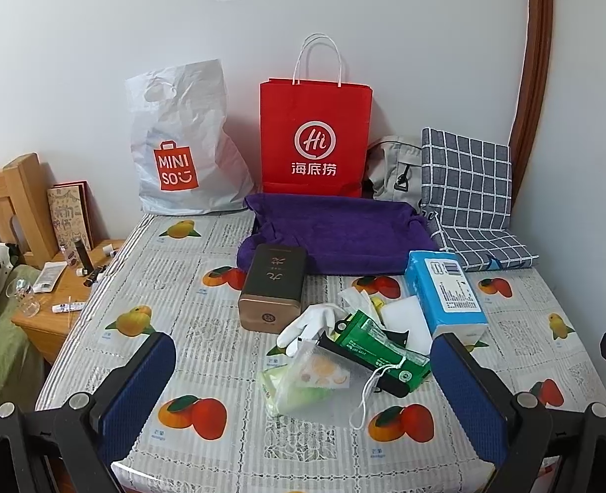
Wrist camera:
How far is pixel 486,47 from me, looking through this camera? approximately 0.569 m
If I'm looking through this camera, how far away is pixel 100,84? approximately 0.584 m
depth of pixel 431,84 approximately 0.642 m
